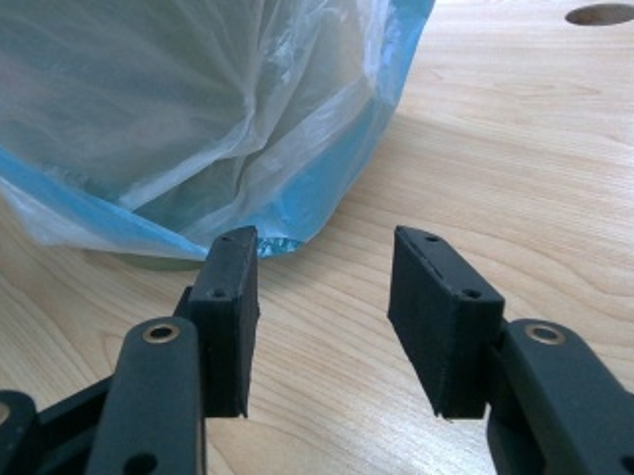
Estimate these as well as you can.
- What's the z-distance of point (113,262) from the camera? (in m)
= 0.236
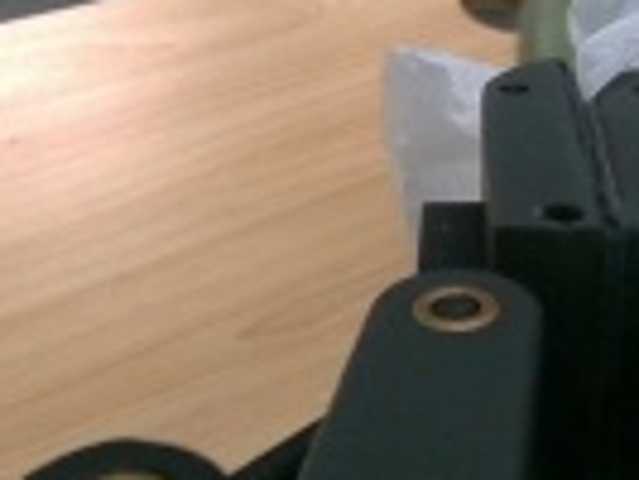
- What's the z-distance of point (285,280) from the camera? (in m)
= 0.399
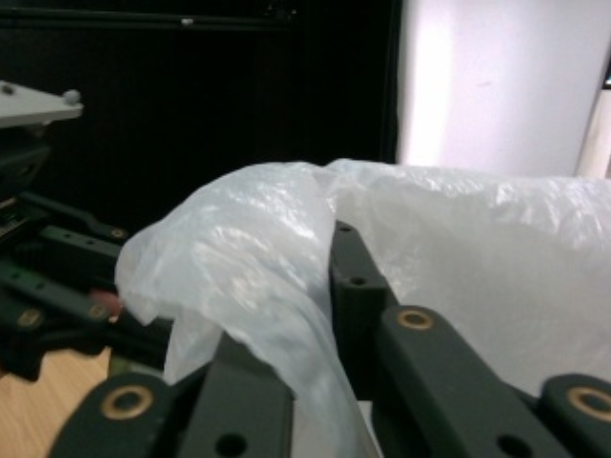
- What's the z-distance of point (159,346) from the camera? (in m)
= 0.157
